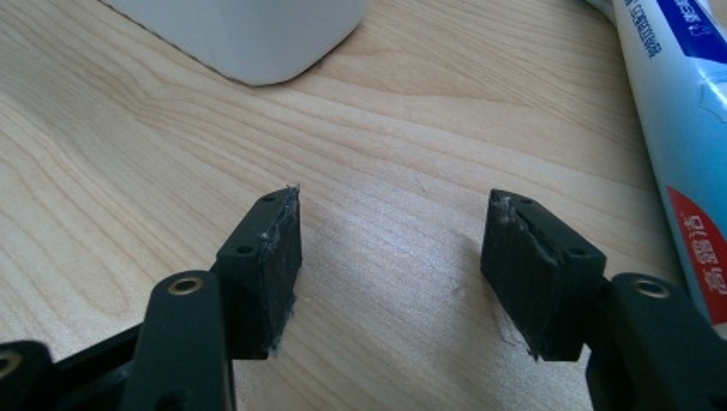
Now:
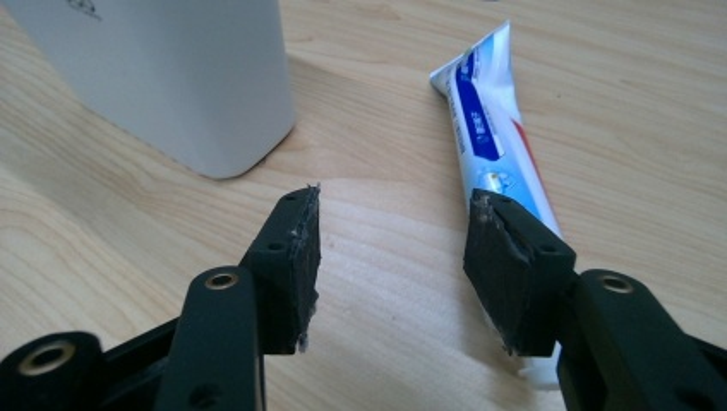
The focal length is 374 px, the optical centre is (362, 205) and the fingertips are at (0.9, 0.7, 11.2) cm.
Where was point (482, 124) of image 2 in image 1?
[692, 8]
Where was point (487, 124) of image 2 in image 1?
[701, 10]
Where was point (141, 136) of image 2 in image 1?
[147, 23]
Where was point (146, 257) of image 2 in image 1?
[147, 190]
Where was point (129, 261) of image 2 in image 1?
[122, 194]
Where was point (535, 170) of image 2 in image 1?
out of view
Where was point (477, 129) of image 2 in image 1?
[685, 15]
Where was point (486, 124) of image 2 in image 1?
[698, 9]
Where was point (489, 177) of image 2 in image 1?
[724, 90]
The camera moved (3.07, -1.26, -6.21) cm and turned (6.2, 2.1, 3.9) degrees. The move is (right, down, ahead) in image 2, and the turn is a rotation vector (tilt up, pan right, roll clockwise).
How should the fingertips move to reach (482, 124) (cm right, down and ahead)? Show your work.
Same point in image 1: (692, 8)
Lens distortion: small
Corrected for the turn = (692, 8) rotated by (-6.2, -2.1, -3.9) degrees = (641, 43)
Shift in x = 641 − 482 = 159 px
Pixels from centre = 641 − 362 = 279 px
Depth = (focal length × move right − pixels from centre × move ahead) / shift = (374 × 3.07 − 279 × (-6.21)) / 159 = (1148.18 − (-1732.59)) / 159 = 2880.77 / 159 = 18.1 cm
Right of the camera = (x − centre x) × depth / focal length = (482 − 362) × 18.1 / 374 = 5.8 cm
Down from the camera = (y − centre y) × depth / focal length = (124 − 205) × 18.1 / 374 = -3.9 cm
From the fingertips = (right, down, depth) − fingertips = (5.8, -3.9, 18.1) − (0.9, 0.7, 11.2) = (4.9, -4.6, 6.9) cm
Between the fingers? no
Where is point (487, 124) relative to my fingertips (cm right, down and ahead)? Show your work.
Same point in image 1: (701, 10)
Lens distortion: small
Corrected for the turn = (701, 10) rotated by (-6.2, -2.1, -3.9) degrees = (649, 44)
Shift in x = 649 − 487 = 162 px
Pixels from centre = 649 − 362 = 287 px
Depth = (focal length × move right − pixels from centre × move ahead) / shift = (374 × 3.07 − 287 × (-6.21)) / 162 = (1148.18 − (-1782.27)) / 162 = 2930.45 / 162 = 18.1 cm
Right of the camera = (x − centre x) × depth / focal length = (487 − 362) × 18.1 / 374 = 6.0 cm
Down from the camera = (y − centre y) × depth / focal length = (124 − 205) × 18.1 / 374 = -3.9 cm
From the fingertips = (right, down, depth) − fingertips = (6.0, -3.9, 18.1) − (0.9, 0.7, 11.2) = (5.1, -4.6, 6.9) cm
Between the fingers? no
